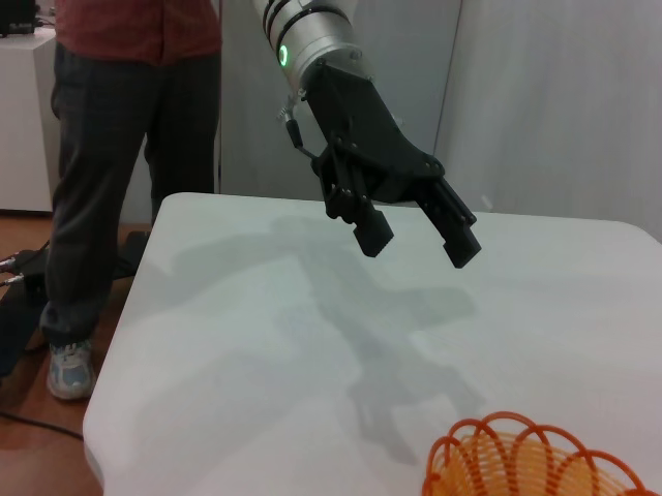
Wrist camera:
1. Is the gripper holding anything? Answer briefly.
No, it's empty
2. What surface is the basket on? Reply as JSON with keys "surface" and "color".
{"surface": "table", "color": "white"}
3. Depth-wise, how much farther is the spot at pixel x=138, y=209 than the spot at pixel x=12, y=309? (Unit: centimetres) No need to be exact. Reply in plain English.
55 cm.
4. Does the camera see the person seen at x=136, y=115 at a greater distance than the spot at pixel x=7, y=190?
No
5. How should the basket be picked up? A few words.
Gently, by its rim
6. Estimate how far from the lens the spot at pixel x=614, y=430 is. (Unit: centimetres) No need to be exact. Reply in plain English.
Somewhere near 47 cm.
